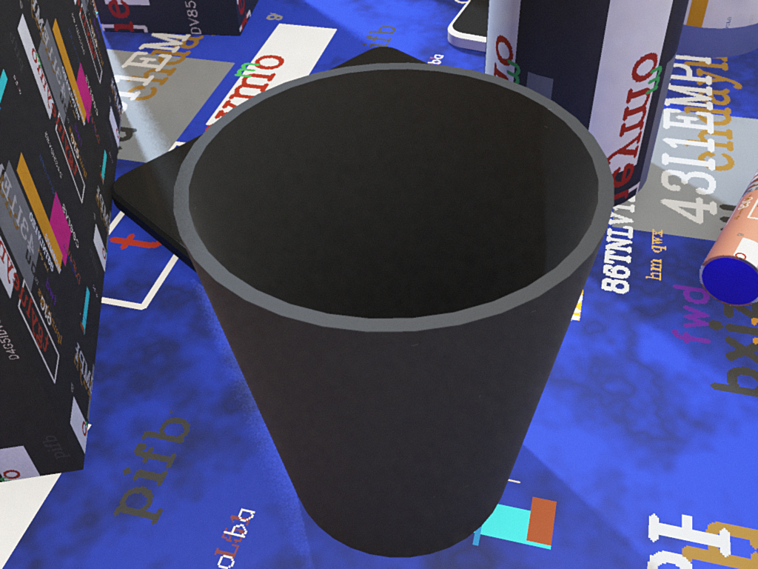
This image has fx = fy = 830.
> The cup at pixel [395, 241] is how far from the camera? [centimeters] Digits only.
22.8
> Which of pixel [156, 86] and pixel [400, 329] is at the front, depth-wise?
pixel [400, 329]
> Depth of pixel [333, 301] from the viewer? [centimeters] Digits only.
23.4
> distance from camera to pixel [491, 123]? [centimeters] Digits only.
19.9
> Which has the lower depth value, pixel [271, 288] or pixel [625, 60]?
pixel [271, 288]
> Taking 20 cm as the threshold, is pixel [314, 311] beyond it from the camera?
No.
